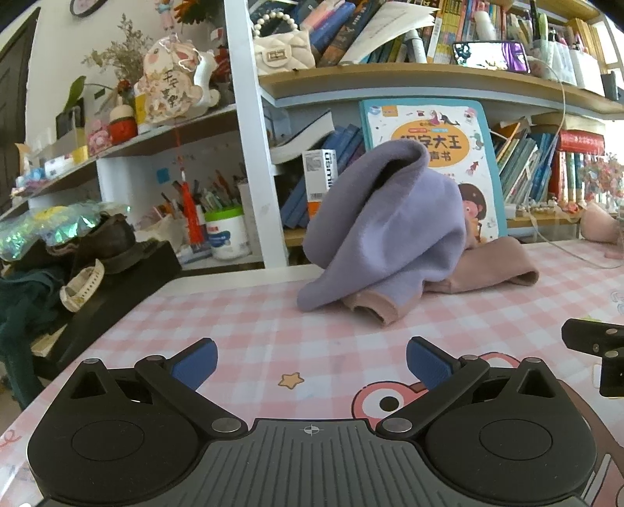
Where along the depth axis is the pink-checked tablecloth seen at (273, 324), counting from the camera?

Around 31.1 cm.

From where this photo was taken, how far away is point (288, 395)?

Around 20.3 cm.

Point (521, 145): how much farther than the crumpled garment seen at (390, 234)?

Around 16.5 cm.

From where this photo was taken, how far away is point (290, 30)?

Around 39.0 cm.

